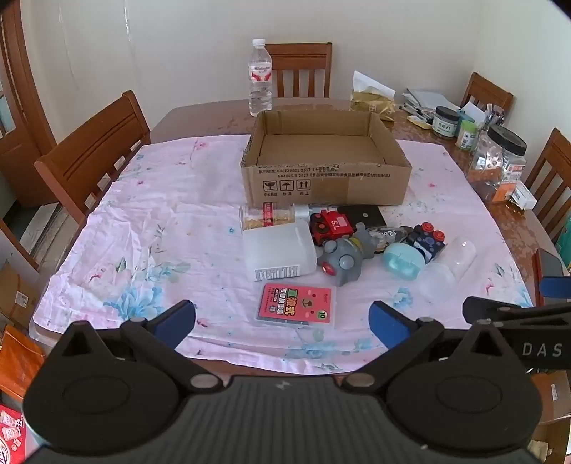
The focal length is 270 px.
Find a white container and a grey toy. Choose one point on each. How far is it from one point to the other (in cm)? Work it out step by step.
White container: at (278, 252), depth ≈ 30.4 cm
Grey toy: at (343, 255), depth ≈ 30.1 cm
Gap in the image plane ≈ 7.5 cm
Depth gap = 30.4 - 30.1 = 0.3 cm
Straight-line distance = √(gap in the image plane² + depth gap²) = √(7.5² + 0.3²) = 7.5 cm
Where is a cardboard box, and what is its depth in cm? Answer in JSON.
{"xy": [312, 171], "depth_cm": 36.1}
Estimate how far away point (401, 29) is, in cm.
100.6
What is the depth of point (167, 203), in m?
0.423
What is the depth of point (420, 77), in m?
1.211
